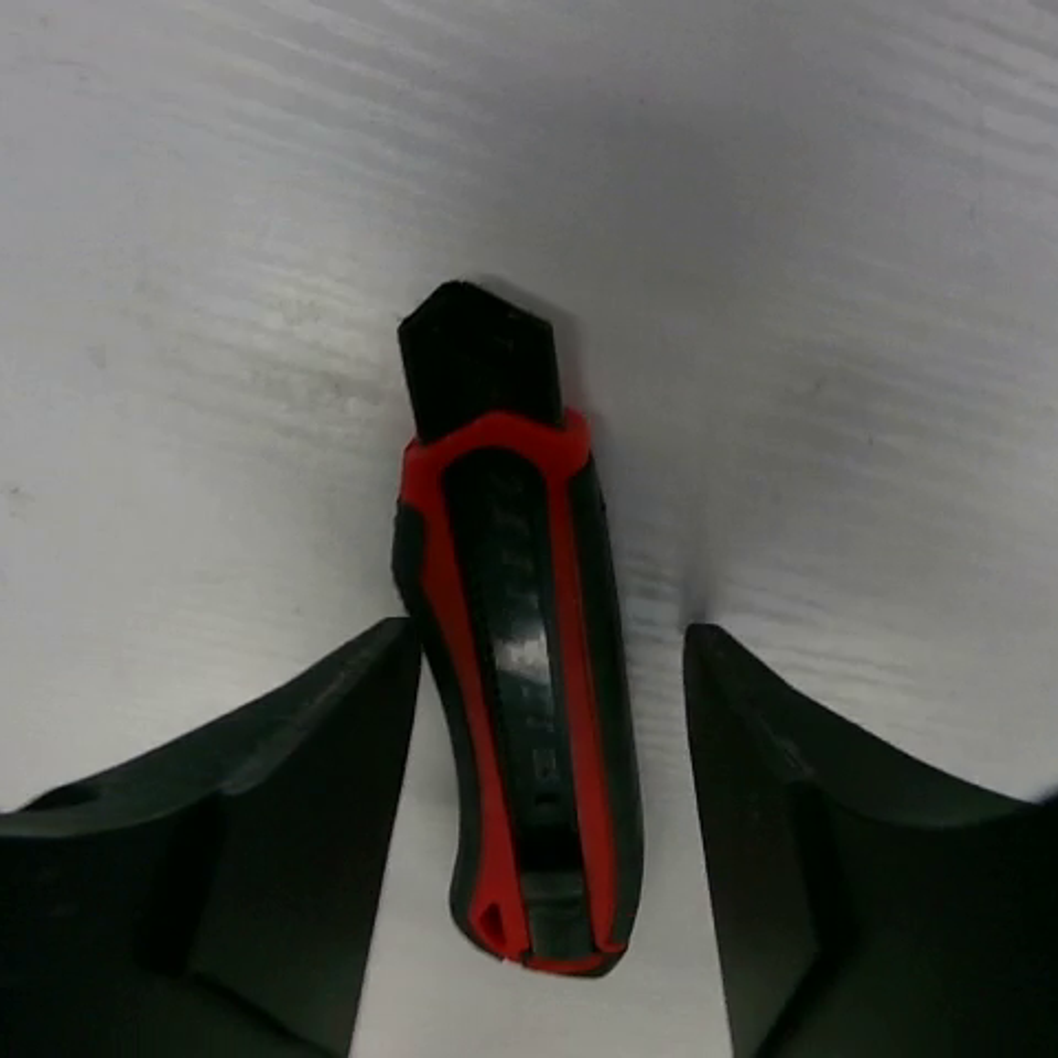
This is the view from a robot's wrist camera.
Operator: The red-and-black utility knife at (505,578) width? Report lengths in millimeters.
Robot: 31 mm
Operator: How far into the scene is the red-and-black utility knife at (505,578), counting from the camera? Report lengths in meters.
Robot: 0.126 m
